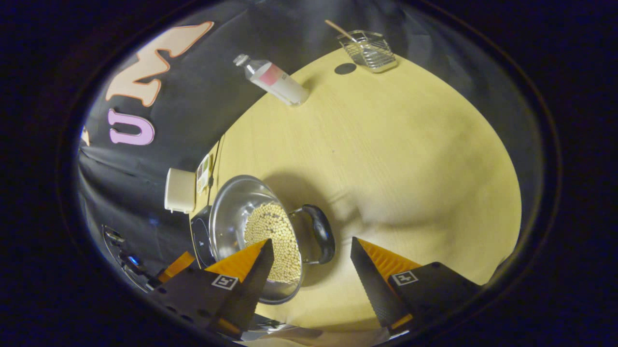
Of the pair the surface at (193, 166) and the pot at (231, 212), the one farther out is the surface at (193, 166).
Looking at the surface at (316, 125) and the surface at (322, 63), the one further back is the surface at (322, 63).
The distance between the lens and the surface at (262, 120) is 41.9cm.
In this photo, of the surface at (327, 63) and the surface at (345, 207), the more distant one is the surface at (327, 63).
